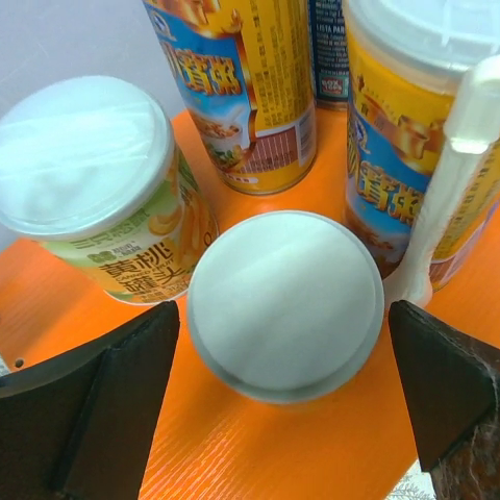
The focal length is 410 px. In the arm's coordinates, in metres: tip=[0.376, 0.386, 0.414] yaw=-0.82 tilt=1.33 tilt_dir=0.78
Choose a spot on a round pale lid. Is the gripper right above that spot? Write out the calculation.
Round pale lid: at (285, 296)
Where the gripper would land: (284, 305)
Offset right in the image ≈ 0.003 m
Offset up in the image ≈ -0.003 m
Image right, in the arm's axes = (cos(yaw), sin(yaw)) = (cos(-0.82), sin(-0.82)) = (0.682, -0.731)
Image up, in the arm's axes = (-sin(yaw), cos(yaw)) = (0.731, 0.682)
Move = offset right × image right + offset up × image up = 0.003 × (0.682, -0.731) + (-0.003) × (0.731, 0.682) = (0.000, -0.004) m
Target = tip + move = (0.376, 0.386) + (0.000, -0.004) = (0.376, 0.382) m
Length of the move = √(0.000² + (-0.004)²) = 0.004 m
Lined up (within 0.02 m)? 0.004 < 0.02, so yes
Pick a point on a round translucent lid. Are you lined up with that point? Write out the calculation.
Round translucent lid: at (72, 160)
Where the gripper would land: (284, 305)
Offset right in the image ≈ -0.075 m
Offset up in the image ≈ 0.048 m
Image right, in the arm's axes = (cos(yaw), sin(yaw)) = (cos(-0.82), sin(-0.82)) = (0.682, -0.731)
Image up, in the arm's axes = (-sin(yaw), cos(yaw)) = (0.731, 0.682)
Move = offset right × image right + offset up × image up = -0.075 × (0.682, -0.731) + 0.048 × (0.731, 0.682) = (-0.016, 0.088) m
Target = tip + move = (0.376, 0.386) + (-0.016, 0.088) = (0.360, 0.474) m
Length of the move = √((-0.016)² + 0.088²) = 0.089 m
Lined up (within 0.02 m)? 0.089 ≥ 0.02, so no
